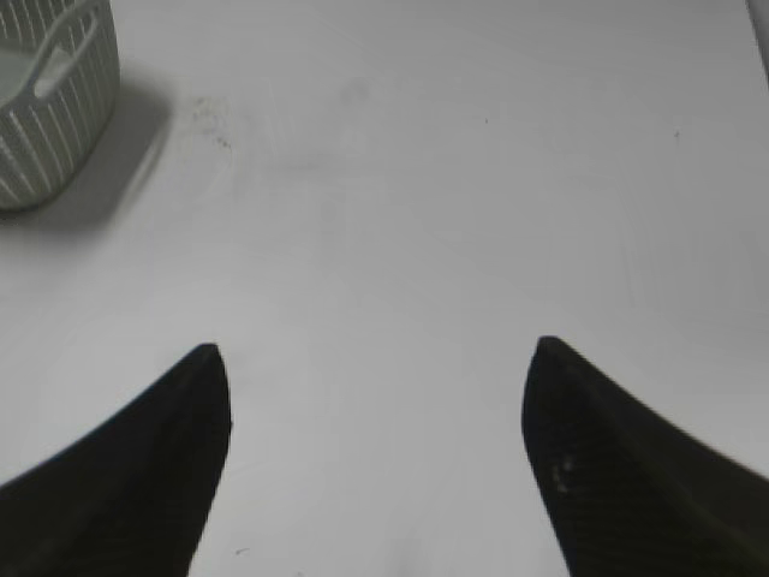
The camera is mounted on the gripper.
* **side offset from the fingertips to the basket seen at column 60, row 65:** Left 18 cm.
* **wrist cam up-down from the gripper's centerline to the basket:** Up 4 cm.
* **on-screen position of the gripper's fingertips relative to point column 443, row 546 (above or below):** Above.
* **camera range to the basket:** 34 cm.
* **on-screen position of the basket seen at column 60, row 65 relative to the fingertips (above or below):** Above.
